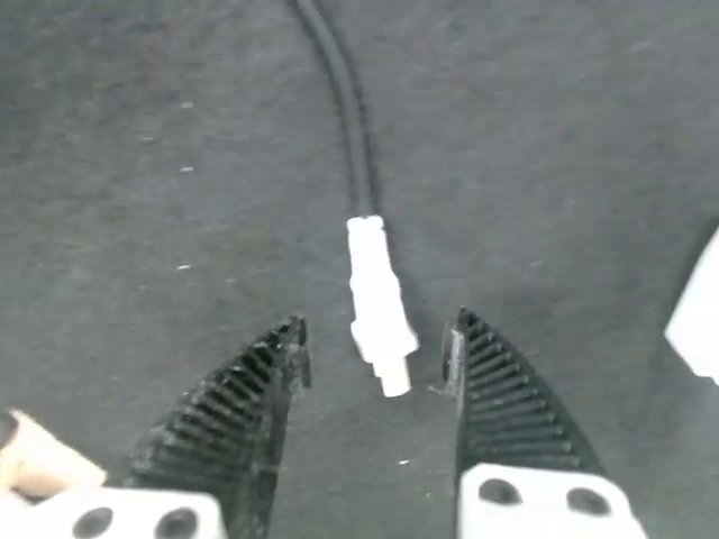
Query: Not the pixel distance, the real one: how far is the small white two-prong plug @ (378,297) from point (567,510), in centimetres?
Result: ~8.8 centimetres.
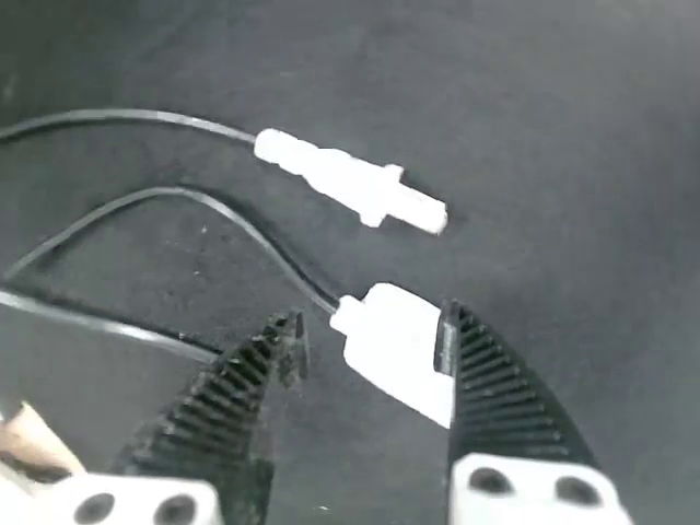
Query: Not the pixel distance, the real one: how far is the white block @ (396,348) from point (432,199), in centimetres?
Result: ~4.8 centimetres.
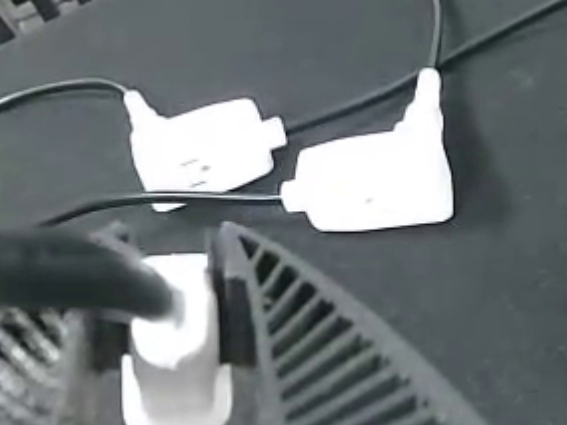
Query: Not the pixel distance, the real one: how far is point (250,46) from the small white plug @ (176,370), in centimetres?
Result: ~28.2 centimetres.
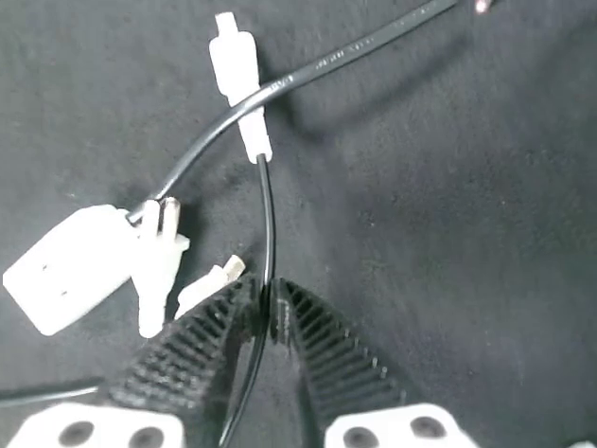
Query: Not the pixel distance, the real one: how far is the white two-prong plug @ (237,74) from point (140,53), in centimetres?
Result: ~4.0 centimetres.
